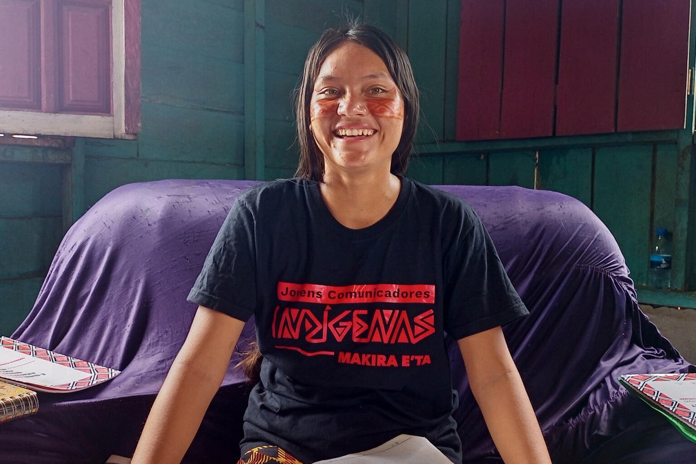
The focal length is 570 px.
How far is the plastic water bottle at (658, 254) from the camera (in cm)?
256.6
